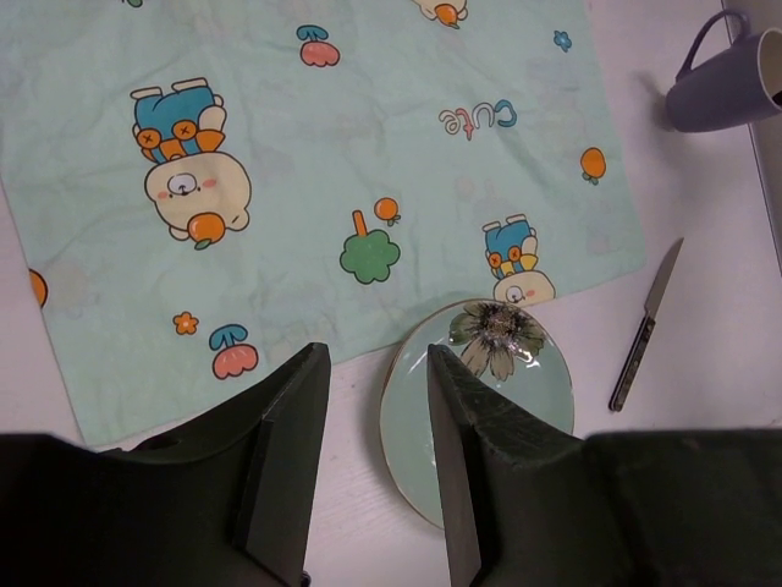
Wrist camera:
**Relative to the gripper, is the cloth @ column 242, row 180 on the left?**
Yes

**Which direction and how far sideways to align the fingertips with the plate @ column 535, row 376, in m? Use a full sentence.**
The left/right displacement of the plate @ column 535, row 376 relative to the tool tip is 0.141 m right.

**Advance the TCP 0.07 m along its approach direction: would it remain short of the plate @ column 535, row 376?**
Yes

**how far do I still have to push forward to be even with the cloth @ column 242, row 180
(in m) Use a full sentence.**
The gripper's remaining advance to be level with the cloth @ column 242, row 180 is 0.212 m.

